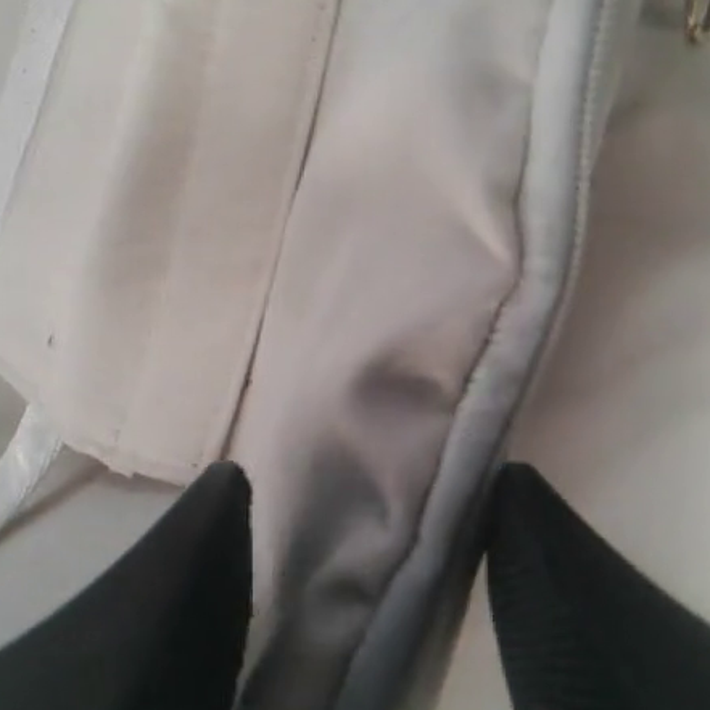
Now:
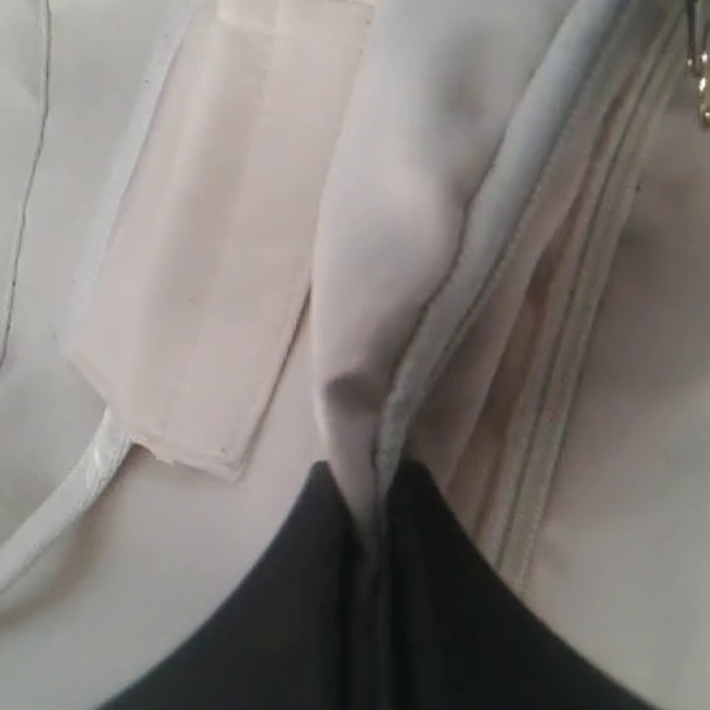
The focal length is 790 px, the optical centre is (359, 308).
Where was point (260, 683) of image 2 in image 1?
on the gripper
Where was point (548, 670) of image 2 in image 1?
on the gripper
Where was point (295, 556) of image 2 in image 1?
on the gripper
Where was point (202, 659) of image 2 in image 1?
on the gripper
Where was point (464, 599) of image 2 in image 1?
on the gripper
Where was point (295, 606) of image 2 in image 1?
on the gripper
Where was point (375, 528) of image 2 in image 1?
on the gripper
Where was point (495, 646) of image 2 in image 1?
on the gripper
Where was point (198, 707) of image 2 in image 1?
on the gripper
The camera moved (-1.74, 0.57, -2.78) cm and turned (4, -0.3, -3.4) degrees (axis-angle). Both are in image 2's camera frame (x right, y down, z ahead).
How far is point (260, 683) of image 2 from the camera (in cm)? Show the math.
Same point in image 1: it moves with the camera, so can't triangulate
Estimated depth ≈ 6.5 cm
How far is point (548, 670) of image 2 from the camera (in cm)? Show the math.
Same point in image 1: it moves with the camera, so can't triangulate
Estimated depth ≈ 6.8 cm
